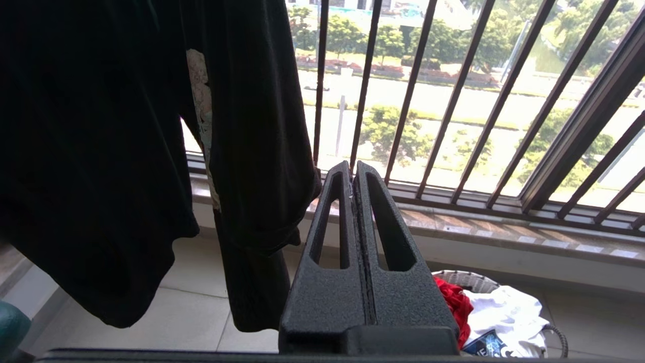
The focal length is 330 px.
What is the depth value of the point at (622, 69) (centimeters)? About 83.1 centimeters from the camera.
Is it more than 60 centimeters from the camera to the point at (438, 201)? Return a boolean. true
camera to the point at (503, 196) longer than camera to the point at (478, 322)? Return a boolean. true
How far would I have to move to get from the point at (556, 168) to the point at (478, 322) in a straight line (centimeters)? 57.5 centimeters
